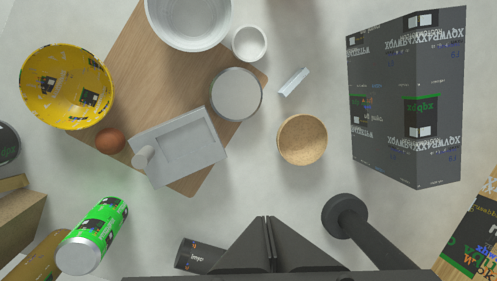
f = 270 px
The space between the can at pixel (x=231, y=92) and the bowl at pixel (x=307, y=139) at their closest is 1.9 in.
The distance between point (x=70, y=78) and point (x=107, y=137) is 4.2 in.
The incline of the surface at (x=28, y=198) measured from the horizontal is 90°.
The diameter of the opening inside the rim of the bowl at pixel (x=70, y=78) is 4.4 in.
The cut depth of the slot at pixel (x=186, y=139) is 0.2 in.
